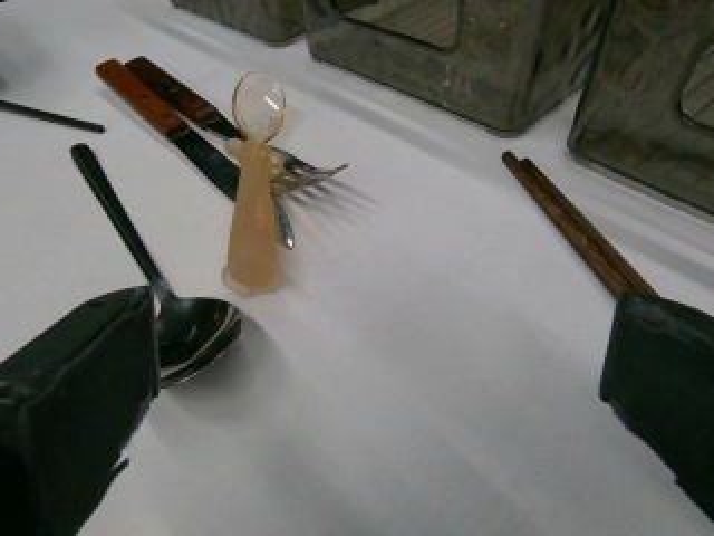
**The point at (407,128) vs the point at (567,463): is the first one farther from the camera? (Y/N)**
Y

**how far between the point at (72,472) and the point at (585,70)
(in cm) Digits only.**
26.0

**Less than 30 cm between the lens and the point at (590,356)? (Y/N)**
Y

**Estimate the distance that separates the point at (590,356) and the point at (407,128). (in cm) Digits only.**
13.8

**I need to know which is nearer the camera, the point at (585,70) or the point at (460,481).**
point at (460,481)

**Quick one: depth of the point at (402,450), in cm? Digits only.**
13.6

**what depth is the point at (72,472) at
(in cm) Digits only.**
6.0

